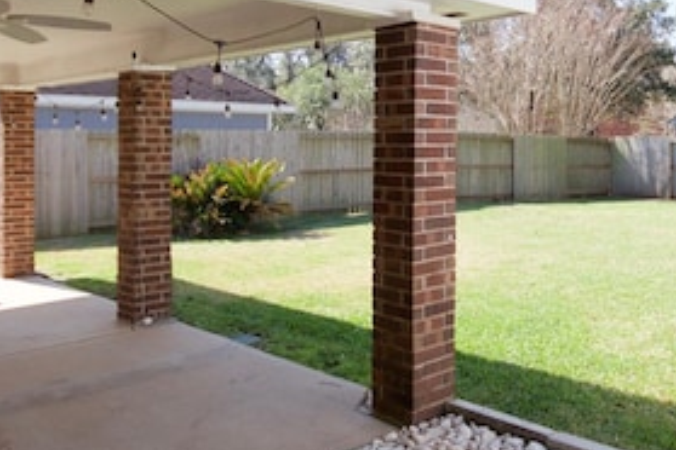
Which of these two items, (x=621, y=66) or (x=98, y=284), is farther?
(x=621, y=66)

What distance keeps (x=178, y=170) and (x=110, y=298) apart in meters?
5.83

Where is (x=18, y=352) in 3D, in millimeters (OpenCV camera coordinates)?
(-2333, 904, 6023)

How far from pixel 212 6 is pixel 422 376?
2.79 meters

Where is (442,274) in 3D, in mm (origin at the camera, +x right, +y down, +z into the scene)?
(619, 278, 4257)

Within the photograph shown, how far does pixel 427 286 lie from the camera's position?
4.20m

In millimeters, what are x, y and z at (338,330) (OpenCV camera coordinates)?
(37, 871, 6445)

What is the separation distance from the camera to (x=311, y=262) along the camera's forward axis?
9.61 metres

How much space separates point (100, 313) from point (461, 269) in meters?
3.99

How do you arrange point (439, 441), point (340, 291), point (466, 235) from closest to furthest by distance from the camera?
point (439, 441) → point (340, 291) → point (466, 235)

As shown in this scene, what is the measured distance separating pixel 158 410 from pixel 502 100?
1739 centimetres

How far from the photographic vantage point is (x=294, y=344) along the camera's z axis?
6.04 m

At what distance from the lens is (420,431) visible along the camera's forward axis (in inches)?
162

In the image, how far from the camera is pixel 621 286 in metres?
7.43

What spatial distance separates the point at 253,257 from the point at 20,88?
136 inches

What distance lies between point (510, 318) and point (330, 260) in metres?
3.58

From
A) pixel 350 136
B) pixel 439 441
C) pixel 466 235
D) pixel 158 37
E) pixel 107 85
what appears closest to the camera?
pixel 439 441

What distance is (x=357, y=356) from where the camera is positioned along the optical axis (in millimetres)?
5677

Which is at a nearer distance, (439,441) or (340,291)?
(439,441)

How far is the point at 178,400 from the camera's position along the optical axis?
190 inches

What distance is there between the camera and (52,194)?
12497 millimetres

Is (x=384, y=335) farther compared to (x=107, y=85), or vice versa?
(x=107, y=85)

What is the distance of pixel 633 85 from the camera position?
21606 mm
